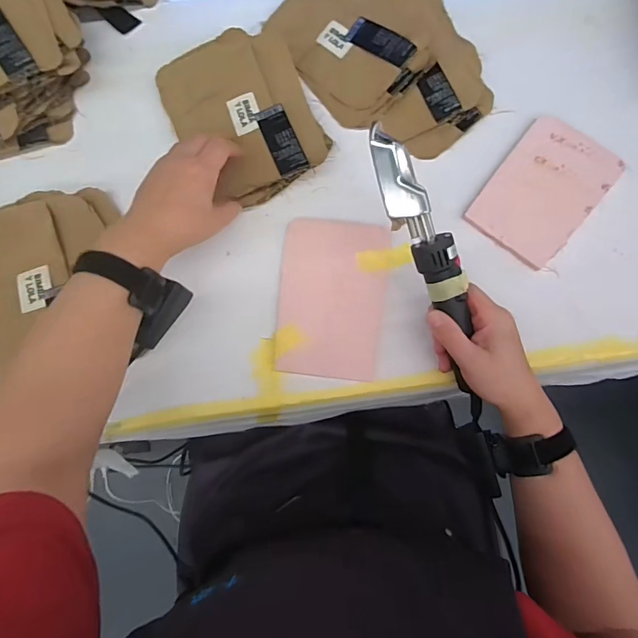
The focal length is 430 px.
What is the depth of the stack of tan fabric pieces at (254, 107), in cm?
50.8
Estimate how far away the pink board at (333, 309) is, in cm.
47.8
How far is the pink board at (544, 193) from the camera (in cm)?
50.0
